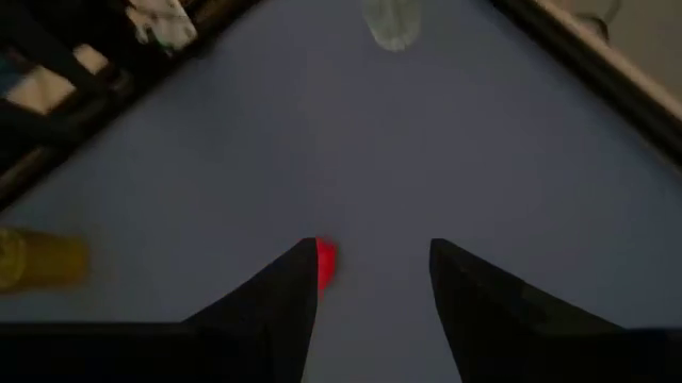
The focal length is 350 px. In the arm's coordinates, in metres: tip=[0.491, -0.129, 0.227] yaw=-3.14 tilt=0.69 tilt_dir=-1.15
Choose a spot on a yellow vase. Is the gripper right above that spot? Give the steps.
Yellow vase: pixel (44, 259)
Where the gripper would land: (433, 274)
Gap right in the image ≈ -0.410 m
Gap up in the image ≈ 0.016 m
Image right, in the arm's axes = (cos(yaw), sin(yaw)) = (cos(-3.14), sin(-3.14)) = (-1.000, -0.002)
Image up, in the arm's axes = (-sin(yaw), cos(yaw)) = (0.002, -1.000)
Move = gap right * image right + gap up * image up = -0.410 * (-1.000, -0.002) + 0.016 * (0.002, -1.000) = (0.410, -0.015) m
Goal = tip + move = (0.491, -0.129) + (0.410, -0.015) = (0.901, -0.144) m
Length of the move = sqrt(0.410^2 + (-0.015)^2) = 0.410 m
Lined up (within 0.02 m)? 0.410 >= 0.02, so no
